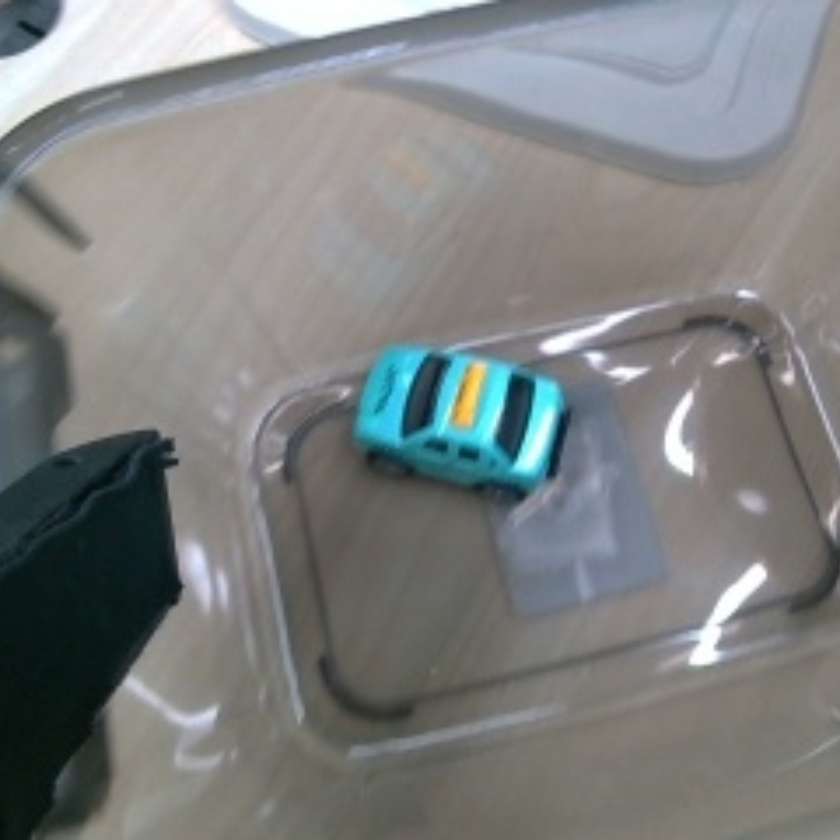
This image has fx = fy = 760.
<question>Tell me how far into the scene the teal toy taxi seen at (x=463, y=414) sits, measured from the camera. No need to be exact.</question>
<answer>9 in.</answer>
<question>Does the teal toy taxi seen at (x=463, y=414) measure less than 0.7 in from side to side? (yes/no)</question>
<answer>No.</answer>
